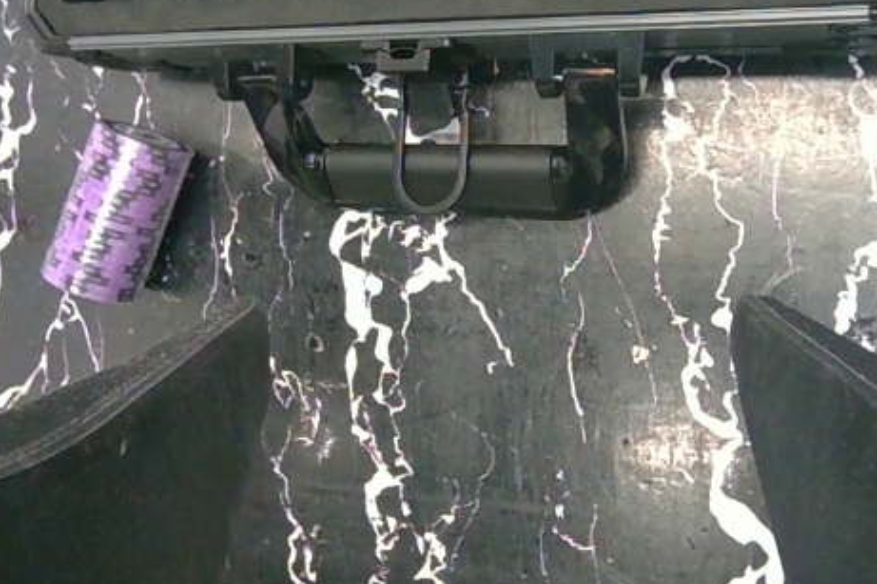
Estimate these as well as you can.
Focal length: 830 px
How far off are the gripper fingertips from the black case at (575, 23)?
~13.0 cm
